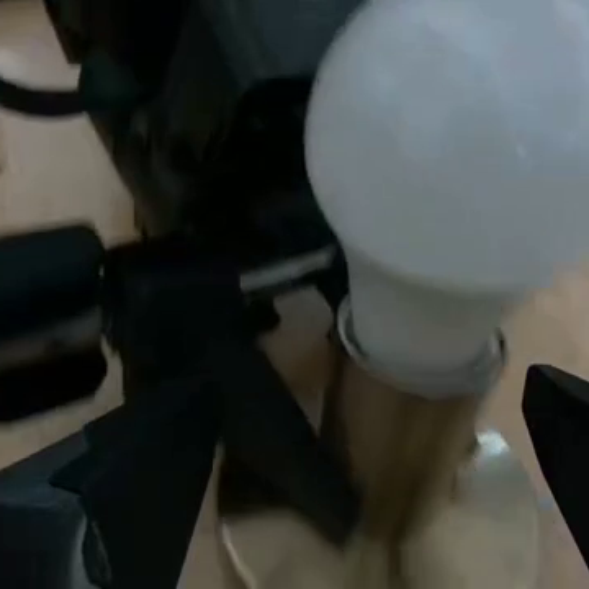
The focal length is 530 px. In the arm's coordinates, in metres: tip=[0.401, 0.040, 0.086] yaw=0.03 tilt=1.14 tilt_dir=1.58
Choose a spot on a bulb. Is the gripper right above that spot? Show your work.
Bulb: pixel (480, 148)
Going straight down, the gripper lands at: (340, 535)
Gap right in the picture ≈ 0.008 m
Gap up in the picture ≈ 0.004 m
Picture right, in the arm's axes = (cos(yaw), sin(yaw)) = (cos(0.03), sin(0.03)) = (1.000, 0.030)
Picture up, in the arm's axes = (-sin(yaw), cos(yaw)) = (-0.030, 1.000)
Move = gap right × picture right + gap up × picture up = 0.008 × (1.000, 0.030) + 0.004 × (-0.030, 1.000) = (0.008, 0.004) m
New position = tip + move = (0.401, 0.040) + (0.008, 0.004) = (0.409, 0.044) m
Length of the move = √(0.008² + 0.004²) = 0.009 m
Lined up (within 0.02 m)? 0.009 < 0.02, so yes
